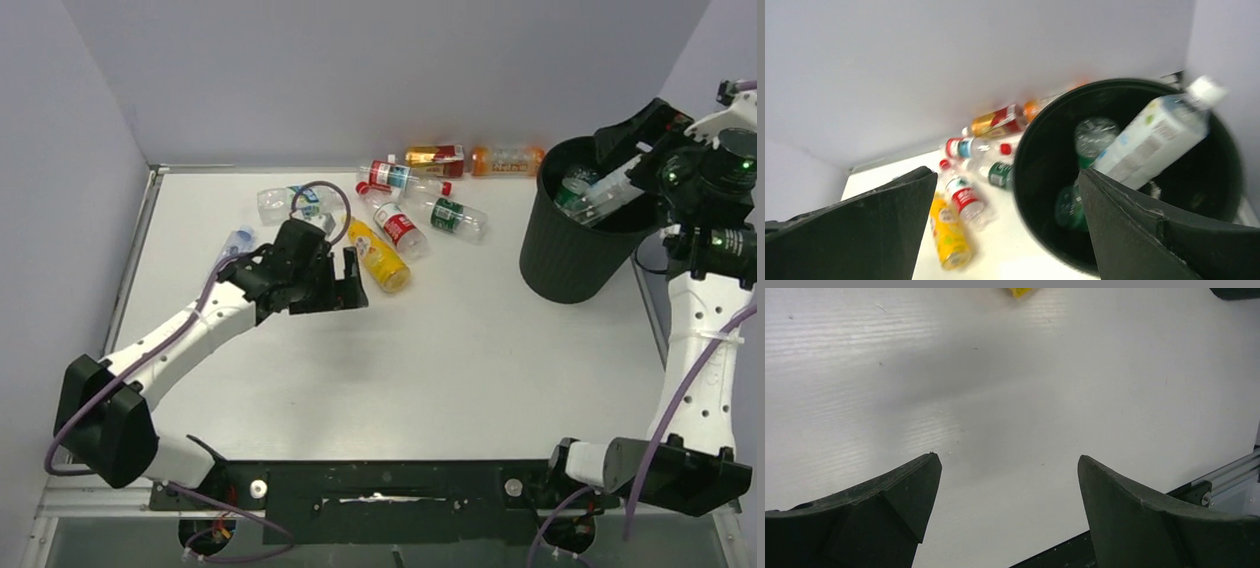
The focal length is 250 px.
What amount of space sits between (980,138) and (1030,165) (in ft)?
1.214

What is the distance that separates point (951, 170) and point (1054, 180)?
15.56 inches

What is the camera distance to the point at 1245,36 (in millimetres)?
361

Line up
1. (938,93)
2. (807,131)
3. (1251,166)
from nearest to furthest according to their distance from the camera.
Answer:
(1251,166)
(938,93)
(807,131)

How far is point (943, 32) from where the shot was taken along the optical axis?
0.516 m

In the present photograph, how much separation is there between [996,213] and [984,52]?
0.378 metres

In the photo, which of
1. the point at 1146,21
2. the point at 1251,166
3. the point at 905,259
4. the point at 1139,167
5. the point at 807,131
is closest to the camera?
the point at 905,259

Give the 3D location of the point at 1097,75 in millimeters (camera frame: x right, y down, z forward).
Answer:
(211, -154, 610)

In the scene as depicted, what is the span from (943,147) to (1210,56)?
0.657 metres

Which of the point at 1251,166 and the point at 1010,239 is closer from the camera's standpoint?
the point at 1251,166

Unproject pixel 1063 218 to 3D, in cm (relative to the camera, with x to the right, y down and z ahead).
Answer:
(7.6, 11.5, 36.1)

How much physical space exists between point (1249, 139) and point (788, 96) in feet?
3.349

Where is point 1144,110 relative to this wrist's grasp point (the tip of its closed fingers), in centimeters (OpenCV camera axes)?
(14.9, -4.9, 12.4)

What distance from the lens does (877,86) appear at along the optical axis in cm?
63.5

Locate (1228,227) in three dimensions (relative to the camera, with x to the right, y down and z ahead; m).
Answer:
(0.054, 0.022, 0.062)

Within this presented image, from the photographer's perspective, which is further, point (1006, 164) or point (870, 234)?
point (1006, 164)

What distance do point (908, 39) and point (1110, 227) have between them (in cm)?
55.4

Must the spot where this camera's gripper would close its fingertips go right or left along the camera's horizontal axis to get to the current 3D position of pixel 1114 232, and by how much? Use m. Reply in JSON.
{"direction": "right", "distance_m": 0.044}

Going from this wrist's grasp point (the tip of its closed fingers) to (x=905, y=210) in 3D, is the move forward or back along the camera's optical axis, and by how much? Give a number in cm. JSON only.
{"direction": "back", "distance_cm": 4.3}

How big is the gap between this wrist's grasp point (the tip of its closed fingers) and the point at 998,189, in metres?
0.510

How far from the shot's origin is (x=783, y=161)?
82.4 cm

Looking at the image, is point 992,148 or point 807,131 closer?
point 992,148

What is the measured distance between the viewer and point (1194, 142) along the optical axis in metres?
0.252

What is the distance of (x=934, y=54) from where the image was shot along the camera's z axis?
0.559 m

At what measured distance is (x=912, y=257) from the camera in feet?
0.379

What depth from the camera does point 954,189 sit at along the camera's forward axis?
629 millimetres

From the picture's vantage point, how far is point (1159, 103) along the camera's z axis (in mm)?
262
